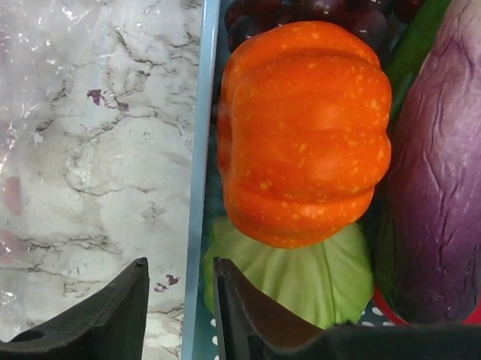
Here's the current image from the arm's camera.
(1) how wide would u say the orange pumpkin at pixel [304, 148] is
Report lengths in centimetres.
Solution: 6.0
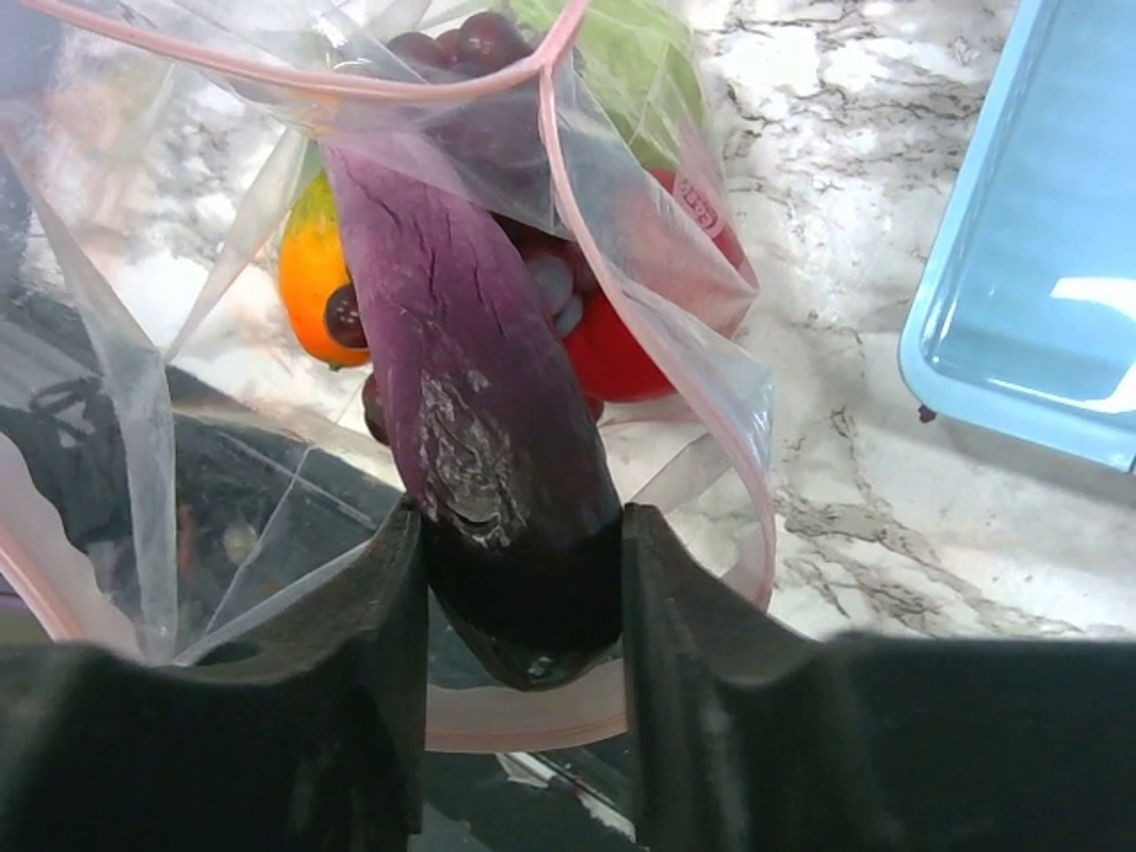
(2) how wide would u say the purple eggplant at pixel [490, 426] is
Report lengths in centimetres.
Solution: 3.8
